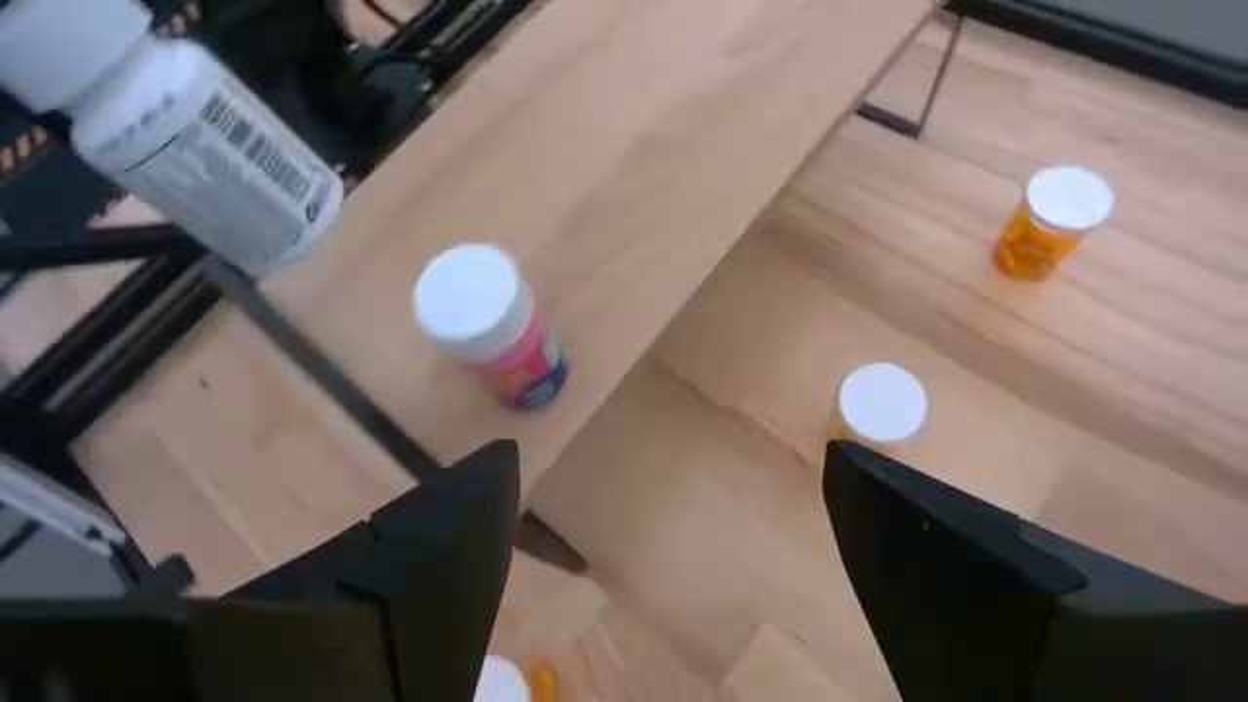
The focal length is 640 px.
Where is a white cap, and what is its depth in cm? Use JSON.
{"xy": [470, 295], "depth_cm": 21.8}
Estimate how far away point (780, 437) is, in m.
0.404
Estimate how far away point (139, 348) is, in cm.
50.8
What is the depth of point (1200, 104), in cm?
44.6
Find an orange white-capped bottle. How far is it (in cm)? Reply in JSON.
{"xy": [1063, 211], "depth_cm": 36.1}
